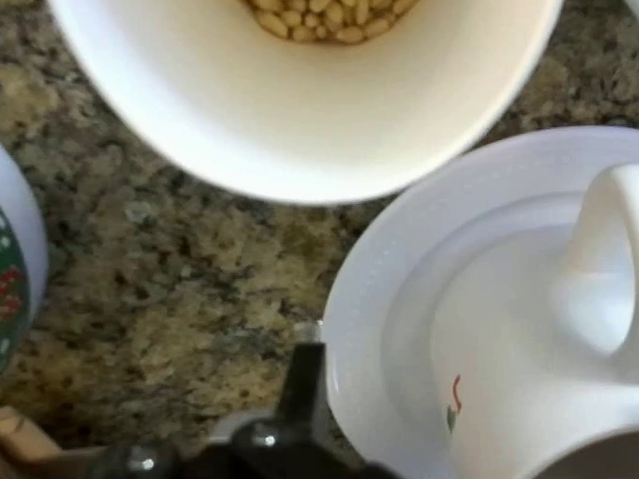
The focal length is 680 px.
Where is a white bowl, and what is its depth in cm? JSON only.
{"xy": [298, 122], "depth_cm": 15.6}
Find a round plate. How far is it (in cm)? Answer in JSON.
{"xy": [509, 190], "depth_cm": 23.8}
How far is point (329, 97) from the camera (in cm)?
17.4
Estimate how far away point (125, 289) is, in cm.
26.2
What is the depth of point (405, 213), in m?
0.240
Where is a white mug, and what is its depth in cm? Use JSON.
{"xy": [567, 341], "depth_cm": 19.6}
